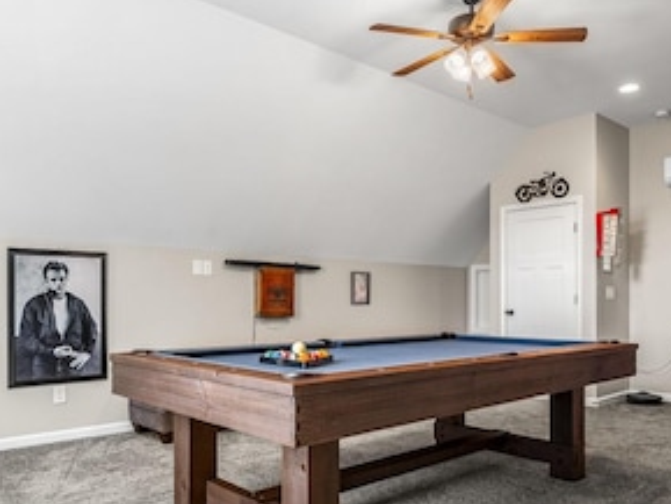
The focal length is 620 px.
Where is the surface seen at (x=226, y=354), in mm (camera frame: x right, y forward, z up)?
(-583, 3324, -559)

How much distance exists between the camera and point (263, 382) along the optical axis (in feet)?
6.84

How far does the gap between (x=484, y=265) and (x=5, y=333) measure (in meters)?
5.38

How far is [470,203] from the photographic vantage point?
6871 millimetres

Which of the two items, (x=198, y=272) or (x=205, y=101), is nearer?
(x=205, y=101)

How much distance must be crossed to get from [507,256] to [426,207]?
3.31 ft

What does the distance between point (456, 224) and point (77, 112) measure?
428 cm

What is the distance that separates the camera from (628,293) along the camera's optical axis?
6308mm

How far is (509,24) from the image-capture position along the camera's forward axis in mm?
4076

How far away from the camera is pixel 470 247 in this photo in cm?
758

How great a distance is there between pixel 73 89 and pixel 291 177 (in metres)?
1.88

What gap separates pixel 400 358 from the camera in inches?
120

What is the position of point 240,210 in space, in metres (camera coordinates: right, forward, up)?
(-0.79, 5.28, 0.33)

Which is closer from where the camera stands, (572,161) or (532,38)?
(532,38)

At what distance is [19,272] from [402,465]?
3.00 meters

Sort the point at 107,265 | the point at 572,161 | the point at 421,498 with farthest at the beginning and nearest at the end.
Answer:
the point at 572,161 > the point at 107,265 > the point at 421,498

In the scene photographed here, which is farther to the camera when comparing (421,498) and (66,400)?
(66,400)

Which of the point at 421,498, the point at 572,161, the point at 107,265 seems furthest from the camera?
the point at 572,161

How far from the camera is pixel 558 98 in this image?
5543mm

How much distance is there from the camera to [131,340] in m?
4.88

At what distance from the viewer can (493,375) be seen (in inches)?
106

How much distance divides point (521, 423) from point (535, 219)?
223 cm

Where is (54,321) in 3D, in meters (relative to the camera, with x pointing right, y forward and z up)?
(-2.02, 4.50, -0.52)
